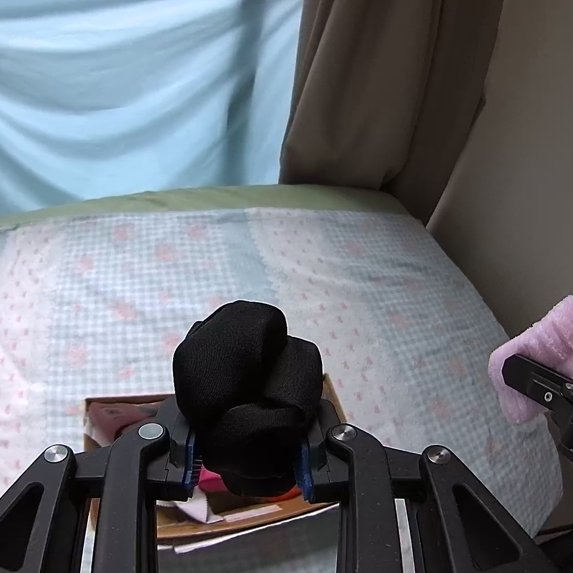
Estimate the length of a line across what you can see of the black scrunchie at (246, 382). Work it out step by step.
Physical size ≈ 4.2 cm
Edges: (176, 398), (319, 398)
Size in pixels = 319 - 176 = 143 px
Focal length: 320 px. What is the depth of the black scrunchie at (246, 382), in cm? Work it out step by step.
Distance from the camera = focal length · physical size / size in pixels = 320 · 4.2 / 143 = 9.4 cm
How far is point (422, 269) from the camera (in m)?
0.70
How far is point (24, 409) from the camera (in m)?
0.39
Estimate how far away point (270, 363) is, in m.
0.09
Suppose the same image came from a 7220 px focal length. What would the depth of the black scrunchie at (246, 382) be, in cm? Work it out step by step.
Distance from the camera = focal length · physical size / size in pixels = 7220 · 4.2 / 143 = 212.1 cm
